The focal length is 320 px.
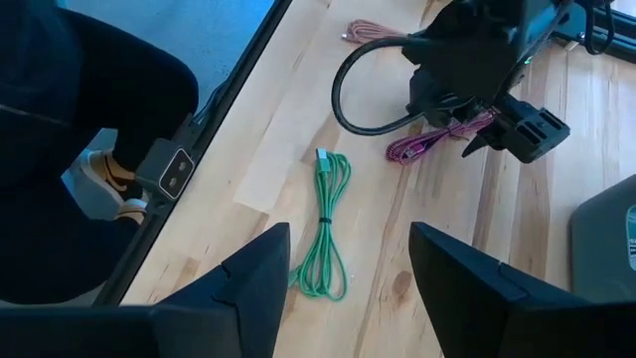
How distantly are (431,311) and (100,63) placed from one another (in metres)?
0.72

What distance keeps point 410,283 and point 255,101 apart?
270 millimetres

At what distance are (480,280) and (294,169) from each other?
0.994 feet

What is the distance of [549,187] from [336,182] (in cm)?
26.3

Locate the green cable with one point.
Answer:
(327, 229)

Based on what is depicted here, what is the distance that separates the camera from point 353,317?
311 millimetres

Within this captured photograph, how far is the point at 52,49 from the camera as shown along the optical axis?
19.40 inches

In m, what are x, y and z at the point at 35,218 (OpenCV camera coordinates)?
(-0.473, 0.064, 0.521)

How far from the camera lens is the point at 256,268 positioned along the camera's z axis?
0.07 metres

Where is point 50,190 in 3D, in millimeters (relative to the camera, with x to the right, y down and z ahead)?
(-482, 20, 560)

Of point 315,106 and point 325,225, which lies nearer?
point 325,225

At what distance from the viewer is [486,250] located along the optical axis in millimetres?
352

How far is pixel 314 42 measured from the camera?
16.95 inches

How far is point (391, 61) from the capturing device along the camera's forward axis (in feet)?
1.42

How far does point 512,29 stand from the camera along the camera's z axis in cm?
18.9

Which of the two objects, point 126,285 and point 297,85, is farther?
point 297,85

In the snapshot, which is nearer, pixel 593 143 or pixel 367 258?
pixel 367 258

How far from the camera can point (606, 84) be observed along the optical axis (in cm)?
46.4
